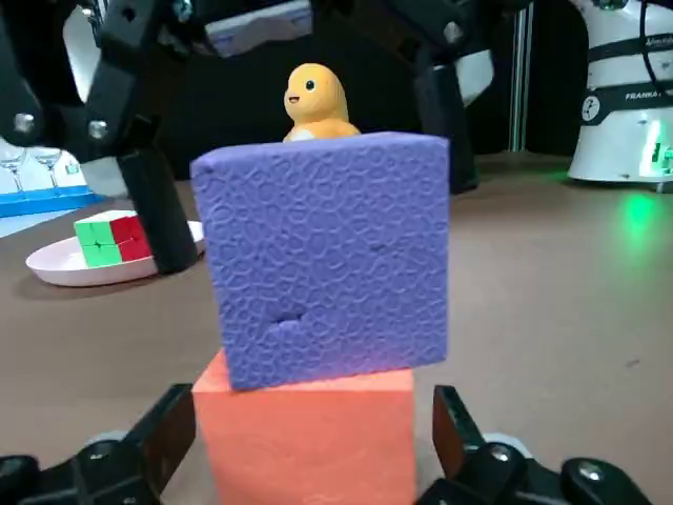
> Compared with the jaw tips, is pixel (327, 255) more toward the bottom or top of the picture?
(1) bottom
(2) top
2
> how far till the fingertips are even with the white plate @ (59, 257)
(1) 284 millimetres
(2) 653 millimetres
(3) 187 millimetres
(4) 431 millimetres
1
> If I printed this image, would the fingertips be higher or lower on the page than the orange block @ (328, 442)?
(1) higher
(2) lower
1
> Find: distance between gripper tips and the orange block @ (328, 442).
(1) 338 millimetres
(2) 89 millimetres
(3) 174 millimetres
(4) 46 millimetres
4
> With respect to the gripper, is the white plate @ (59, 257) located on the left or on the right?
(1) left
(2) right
1
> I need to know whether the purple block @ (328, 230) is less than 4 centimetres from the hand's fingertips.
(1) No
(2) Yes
1
